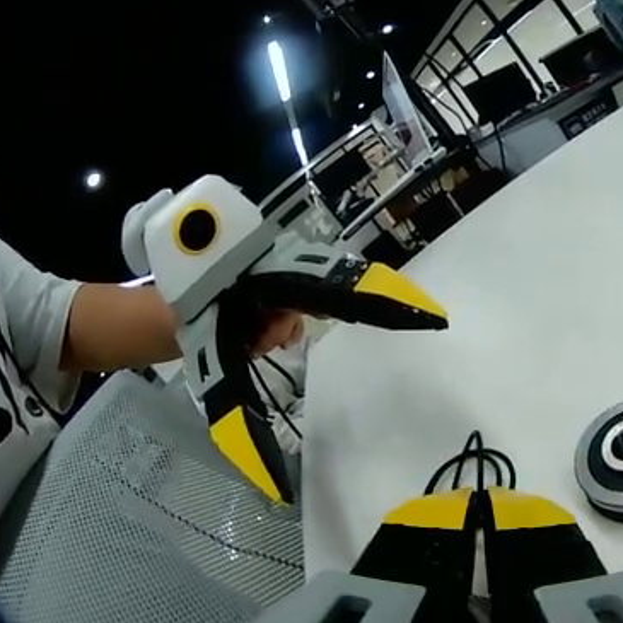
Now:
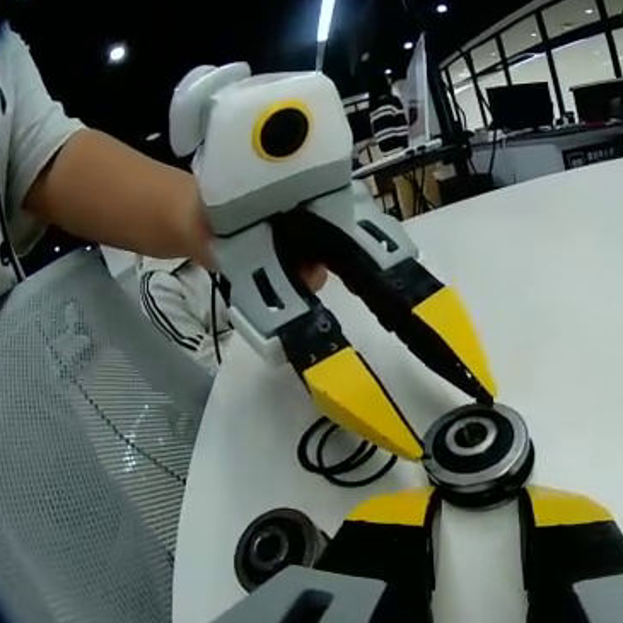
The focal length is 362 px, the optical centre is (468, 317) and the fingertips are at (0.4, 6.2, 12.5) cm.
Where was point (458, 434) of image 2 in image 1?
[614, 444]
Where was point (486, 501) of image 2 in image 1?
out of view
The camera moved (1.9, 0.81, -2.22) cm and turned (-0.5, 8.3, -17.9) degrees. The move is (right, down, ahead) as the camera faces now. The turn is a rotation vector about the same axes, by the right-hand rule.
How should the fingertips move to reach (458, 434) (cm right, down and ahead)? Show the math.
In image 1: (614, 444)
Lens distortion: too large to triangulate
Estimated depth ≈ 13.2 cm
Right of the camera = (x − centre x) × depth ÷ focal length = (458 − 468) × 13.2 ÷ 362 = -0.4 cm
Down from the camera = (y − centre y) × depth ÷ focal length = (434 − 317) × 13.2 ÷ 362 = 4.3 cm
From the fingertips = (right, down, depth) − fingertips = (-0.4, 4.3, 13.2) − (0.4, 6.2, 12.5) = (-0.8, -1.9, 0.7) cm
If I closed now, would that point be between the fingertips? maybe
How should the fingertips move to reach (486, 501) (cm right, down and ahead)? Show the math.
In image 1: out of view, so can't triangulate
Estimated depth ≈ 11.9 cm
Right of the camera ≈ 0.7 cm
Down from the camera ≈ 6.7 cm
From the fingertips = (right, down, depth) − fingertips = (0.7, 6.7, 11.9) − (0.4, 6.2, 12.5) = (0.3, 0.5, -0.6) cm
If I closed now, would that point be between the fingertips? yes
